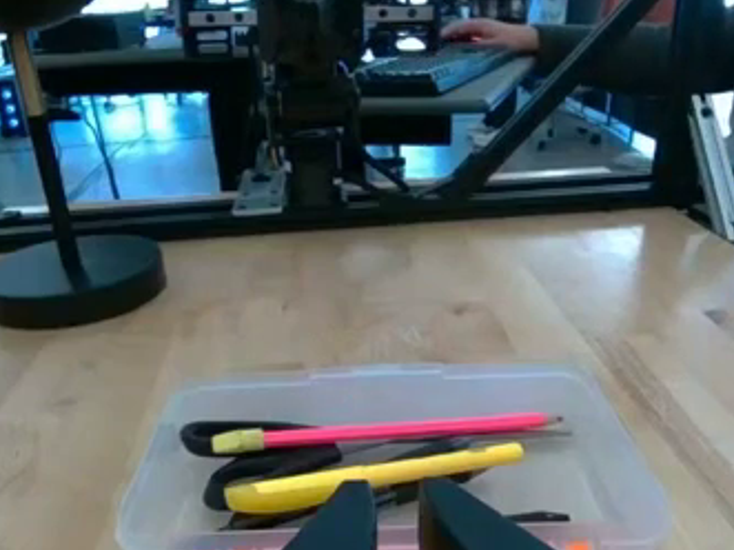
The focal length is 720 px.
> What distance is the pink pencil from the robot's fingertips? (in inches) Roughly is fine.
10 inches
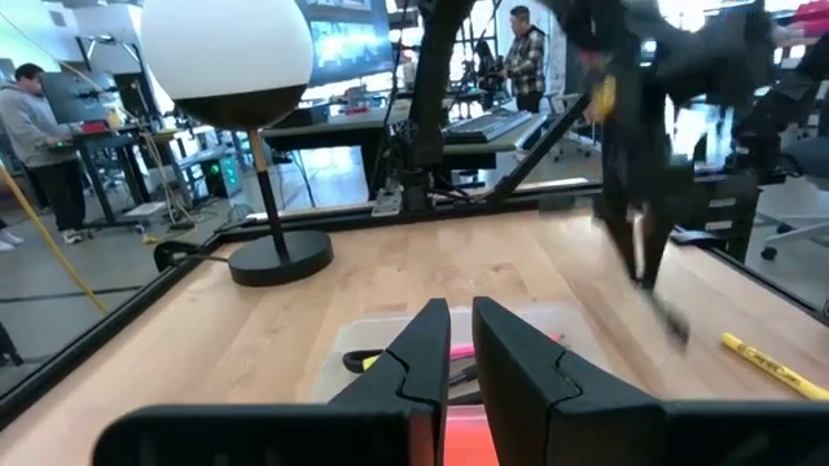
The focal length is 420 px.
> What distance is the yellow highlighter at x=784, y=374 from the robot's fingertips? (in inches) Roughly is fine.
14 inches
